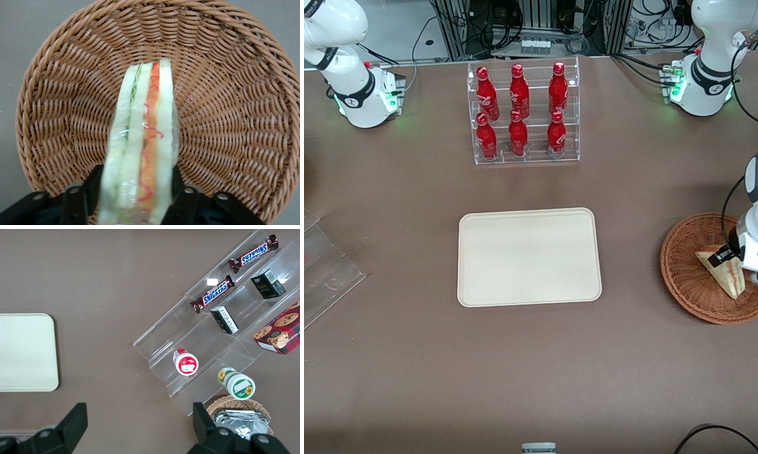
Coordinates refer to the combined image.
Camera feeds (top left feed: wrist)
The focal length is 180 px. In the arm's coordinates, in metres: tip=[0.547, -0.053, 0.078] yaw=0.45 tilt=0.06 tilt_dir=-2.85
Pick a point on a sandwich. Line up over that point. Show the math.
Sandwich: at (141, 154)
Where the gripper would land: (137, 173)
Offset right in the picture ≈ 0.007 m
Offset up in the picture ≈ 0.029 m
Picture right, in the arm's axes = (cos(yaw), sin(yaw)) = (cos(0.45), sin(0.45)) = (0.900, 0.435)
Picture up, in the arm's axes = (-sin(yaw), cos(yaw)) = (-0.435, 0.900)
Move = offset right × picture right + offset up × picture up = 0.007 × (0.900, 0.435) + 0.029 × (-0.435, 0.900) = (-0.006, 0.029) m
New position = tip + move = (0.547, -0.053) + (-0.006, 0.029) = (0.541, -0.024) m
Distance to move = √((-0.006)² + 0.029²) = 0.030 m
Lined up before the move (within 0.02 m)? 0.030 ≥ 0.02, so no
